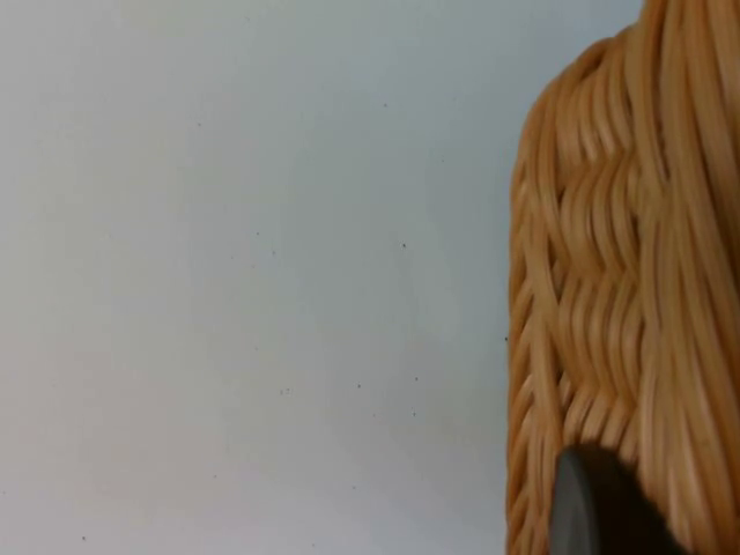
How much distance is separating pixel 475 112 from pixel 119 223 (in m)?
0.181

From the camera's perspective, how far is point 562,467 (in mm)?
116

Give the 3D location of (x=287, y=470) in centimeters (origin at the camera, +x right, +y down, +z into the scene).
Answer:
(-3.4, 7.1, 27.9)

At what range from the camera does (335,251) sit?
0.301 meters

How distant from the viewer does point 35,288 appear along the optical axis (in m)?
0.242

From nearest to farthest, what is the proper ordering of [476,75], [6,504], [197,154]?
[6,504], [197,154], [476,75]

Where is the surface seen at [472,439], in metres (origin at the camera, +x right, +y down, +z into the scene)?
(0.045, 0.069, 0.325)

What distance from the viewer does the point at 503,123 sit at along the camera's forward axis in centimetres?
35.9

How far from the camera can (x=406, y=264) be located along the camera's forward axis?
0.318m

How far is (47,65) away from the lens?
0.253 metres

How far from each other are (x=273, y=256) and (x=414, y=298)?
2.73 inches

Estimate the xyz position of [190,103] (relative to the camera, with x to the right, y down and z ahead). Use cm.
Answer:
(-7.1, -7.2, 27.7)

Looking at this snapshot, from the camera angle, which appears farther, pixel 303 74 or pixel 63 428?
pixel 303 74

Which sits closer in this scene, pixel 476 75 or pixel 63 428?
pixel 63 428

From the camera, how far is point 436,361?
32.0 cm

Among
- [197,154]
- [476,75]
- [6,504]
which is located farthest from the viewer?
[476,75]

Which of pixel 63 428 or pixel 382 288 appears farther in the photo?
pixel 382 288

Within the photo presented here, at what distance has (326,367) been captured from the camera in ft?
0.960

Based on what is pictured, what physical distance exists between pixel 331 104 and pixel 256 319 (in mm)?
101

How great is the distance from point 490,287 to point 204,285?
0.140 meters

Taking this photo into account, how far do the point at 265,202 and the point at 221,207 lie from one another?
0.019 m

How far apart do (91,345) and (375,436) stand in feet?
0.391

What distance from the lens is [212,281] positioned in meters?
0.272
